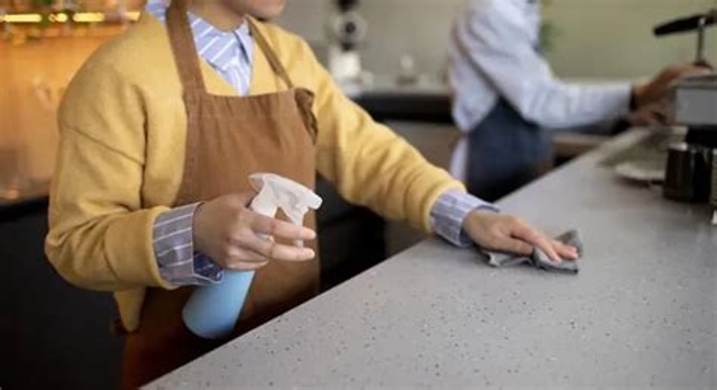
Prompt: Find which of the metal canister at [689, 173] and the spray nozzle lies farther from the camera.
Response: the metal canister

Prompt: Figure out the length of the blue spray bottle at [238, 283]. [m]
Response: around 0.23m

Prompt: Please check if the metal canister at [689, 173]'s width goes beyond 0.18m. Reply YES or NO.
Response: NO

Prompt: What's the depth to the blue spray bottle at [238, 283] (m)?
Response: around 1.66m

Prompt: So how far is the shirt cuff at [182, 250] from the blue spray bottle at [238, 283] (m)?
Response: around 0.13m

